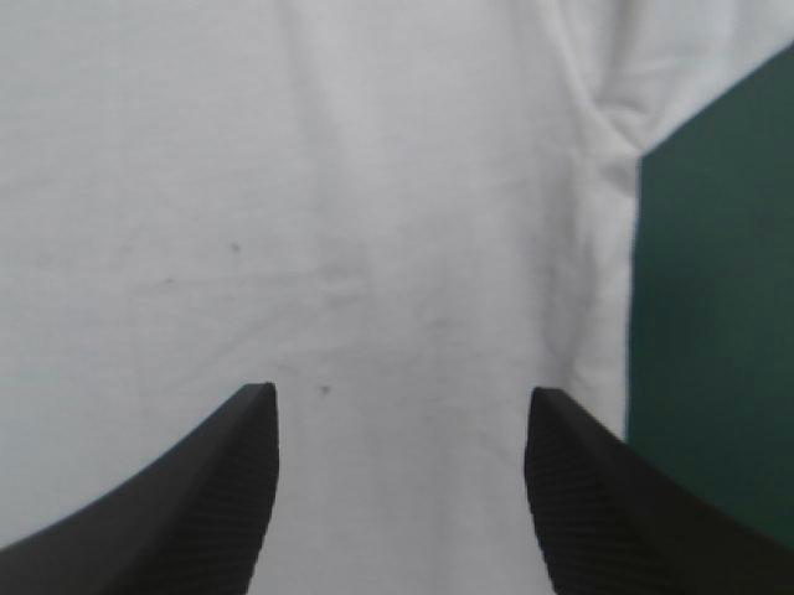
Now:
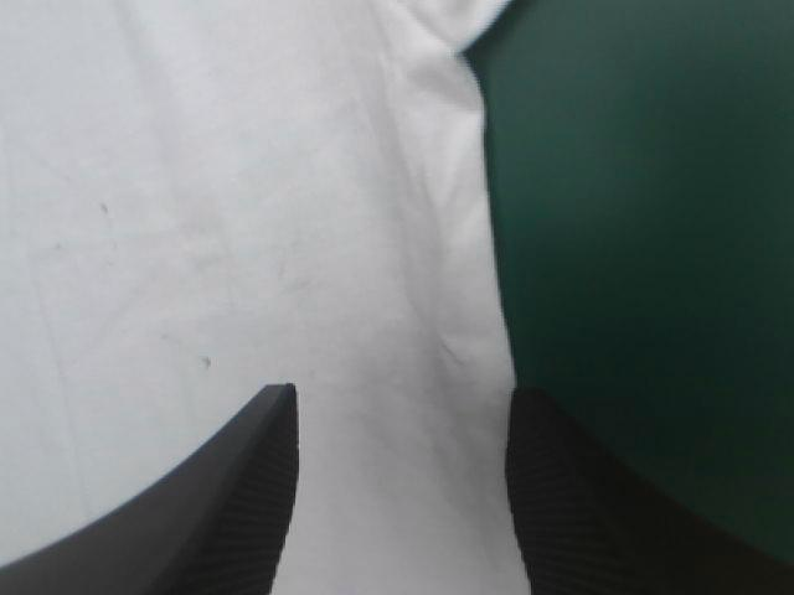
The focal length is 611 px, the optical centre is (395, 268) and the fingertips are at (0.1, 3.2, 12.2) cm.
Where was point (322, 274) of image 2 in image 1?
[463, 315]
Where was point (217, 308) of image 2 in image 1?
[346, 342]
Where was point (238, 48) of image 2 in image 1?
[420, 126]
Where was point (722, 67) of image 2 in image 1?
out of view
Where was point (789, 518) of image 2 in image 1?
out of view
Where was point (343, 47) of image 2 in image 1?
[530, 137]
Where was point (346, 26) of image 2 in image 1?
[540, 123]
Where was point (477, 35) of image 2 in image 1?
[658, 144]
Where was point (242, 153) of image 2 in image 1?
[403, 211]
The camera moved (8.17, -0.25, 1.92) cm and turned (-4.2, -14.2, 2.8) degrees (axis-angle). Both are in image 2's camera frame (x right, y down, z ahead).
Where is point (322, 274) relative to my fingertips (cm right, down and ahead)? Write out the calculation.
In image 1: (463, 315)
Lens distortion: small
Without the rotation = (463, 315) rotated by (4.2, 14.2, -2.8) degrees = (625, 264)
Disparity in x = 625 - 322 = 303 px
Pixels from centre = 625 - 395 = 230 px
Depth = (focal length * move right - pixels from centre * move ahead) / disparity = (611 * 8.17 - 230 * 1.92) / 303 = (4991.87 - 441.6) / 303 = 4550.27 / 303 = 15.0 cm
Right of the camera = (x - centre x) * depth / focal length = (322 - 395) * 15.0 / 611 = -1.8 cm
Down from the camera = (y - centre y) * depth / focal length = (274 - 268) * 15.0 / 611 = 0.1 cm
From the fingertips = (right, down, depth) - fingertips = (-1.8, 0.1, 15.0) - (0.1, 3.2, 12.2) = (-1.9, -3.1, 2.8) cm
Between the fingers? no
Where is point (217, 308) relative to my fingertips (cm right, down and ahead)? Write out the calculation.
In image 1: (346, 342)
Lens distortion: small
Without the rotation = (346, 342) rotated by (4.2, 14.2, -2.8) degrees = (501, 296)
Disparity in x = 501 - 217 = 284 px
Pixels from centre = 501 - 395 = 106 px
Depth = (focal length * move right - pixels from centre * move ahead) / disparity = (611 * 8.17 - 106 * 1.92) / 284 = (4991.87 - 203.52) / 284 = 4788.35 / 284 = 16.9 cm
Right of the camera = (x - centre x) * depth / focal length = (217 - 395) * 16.9 / 611 = -4.9 cm
Down from the camera = (y - centre y) * depth / focal length = (308 - 268) * 16.9 / 611 = 1.1 cm
From the fingertips = (right, down, depth) - fingertips = (-4.9, 1.1, 16.9) - (0.1, 3.2, 12.2) = (-5.0, -2.1, 4.7) cm
Between the fingers? no
